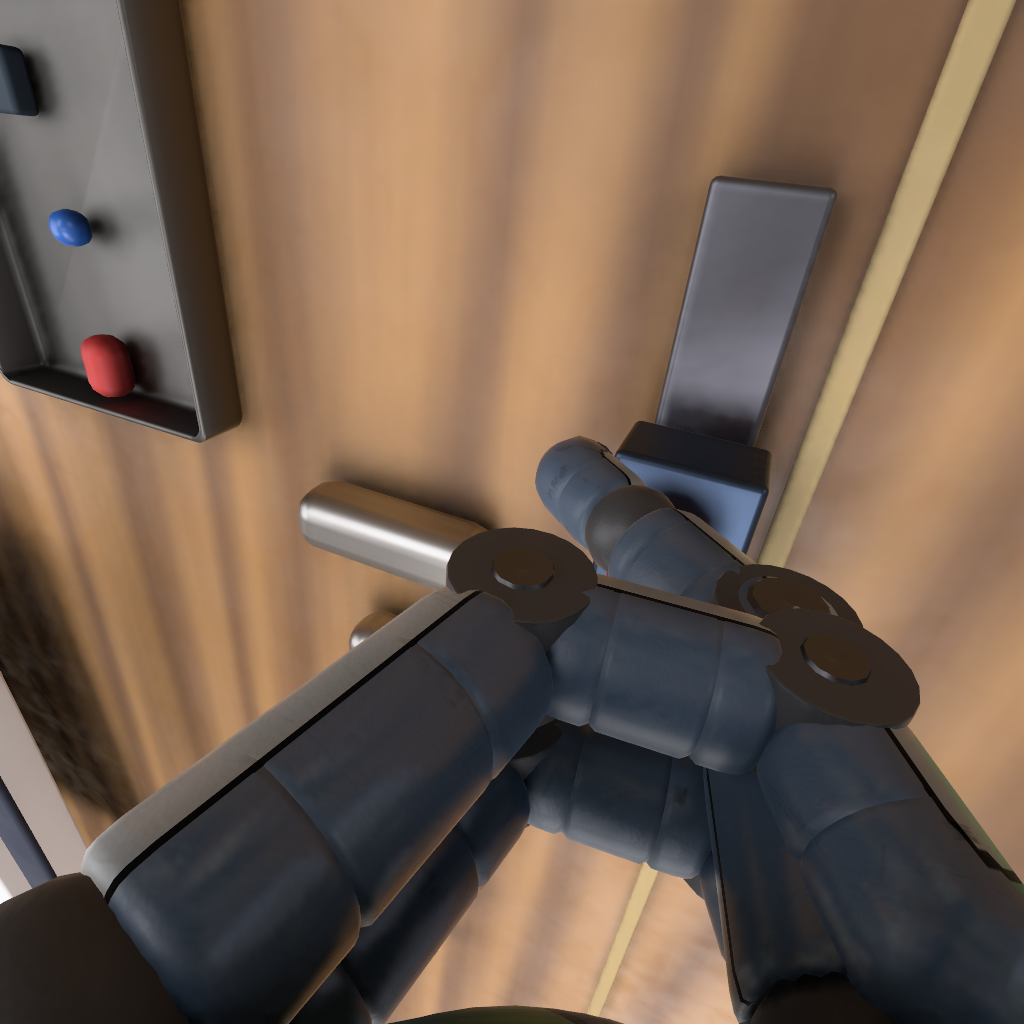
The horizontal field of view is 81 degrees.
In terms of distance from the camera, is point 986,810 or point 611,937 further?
point 611,937

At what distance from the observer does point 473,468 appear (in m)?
0.216

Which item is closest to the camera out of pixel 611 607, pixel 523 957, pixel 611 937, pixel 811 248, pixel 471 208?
pixel 611 607

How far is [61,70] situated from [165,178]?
0.214 feet

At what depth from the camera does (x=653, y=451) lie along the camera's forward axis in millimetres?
152

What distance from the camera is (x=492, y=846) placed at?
0.069 meters

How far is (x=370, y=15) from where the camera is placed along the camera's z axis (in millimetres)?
162

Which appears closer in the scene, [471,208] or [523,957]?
[471,208]

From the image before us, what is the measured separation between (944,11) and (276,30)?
16.9cm

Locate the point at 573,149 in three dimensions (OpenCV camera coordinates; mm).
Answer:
(16, -96, 157)

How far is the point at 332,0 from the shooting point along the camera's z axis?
0.537ft

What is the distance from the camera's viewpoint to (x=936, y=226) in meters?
0.136

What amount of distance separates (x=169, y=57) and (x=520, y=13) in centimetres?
11.1

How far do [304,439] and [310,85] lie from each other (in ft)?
0.393

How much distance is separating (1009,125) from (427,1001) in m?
0.593

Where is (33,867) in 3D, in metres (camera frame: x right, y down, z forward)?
(-0.247, 0.183, 0.307)

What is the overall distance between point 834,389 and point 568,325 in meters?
0.075

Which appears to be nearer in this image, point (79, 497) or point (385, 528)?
point (385, 528)

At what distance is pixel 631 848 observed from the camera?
2.92 inches

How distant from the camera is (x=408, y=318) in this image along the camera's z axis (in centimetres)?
19.9

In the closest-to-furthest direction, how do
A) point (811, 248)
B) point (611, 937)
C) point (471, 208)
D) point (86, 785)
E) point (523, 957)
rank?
point (811, 248) → point (471, 208) → point (611, 937) → point (523, 957) → point (86, 785)

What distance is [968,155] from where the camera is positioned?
12.8cm

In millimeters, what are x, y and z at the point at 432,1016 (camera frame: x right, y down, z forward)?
(-5, 31, 37)
